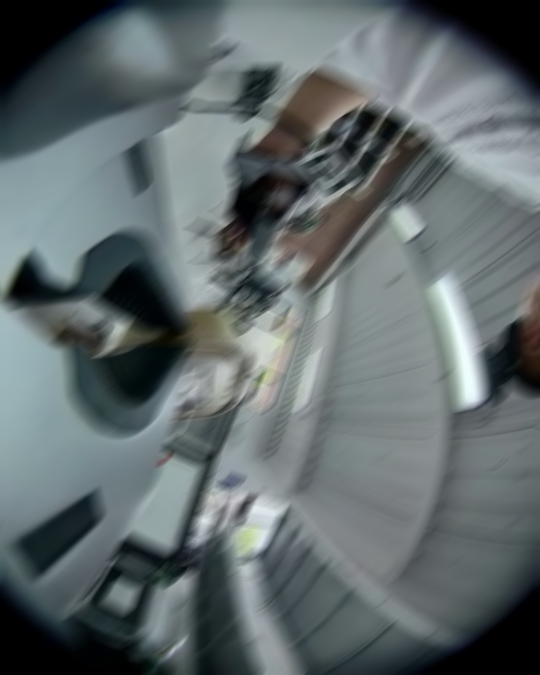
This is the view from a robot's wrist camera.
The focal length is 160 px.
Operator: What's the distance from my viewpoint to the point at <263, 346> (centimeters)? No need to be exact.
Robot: 456 cm
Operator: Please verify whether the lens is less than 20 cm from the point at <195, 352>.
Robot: yes
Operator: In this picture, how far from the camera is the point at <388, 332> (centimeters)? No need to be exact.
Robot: 203 cm
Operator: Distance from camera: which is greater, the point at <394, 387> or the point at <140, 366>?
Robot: the point at <394, 387>
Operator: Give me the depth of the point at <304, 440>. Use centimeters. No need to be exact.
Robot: 278 cm
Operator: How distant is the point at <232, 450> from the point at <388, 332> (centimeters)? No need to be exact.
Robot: 415 cm
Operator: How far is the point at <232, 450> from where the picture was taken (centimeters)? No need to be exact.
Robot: 343 cm
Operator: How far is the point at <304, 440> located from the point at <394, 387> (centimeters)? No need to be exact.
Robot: 203 cm
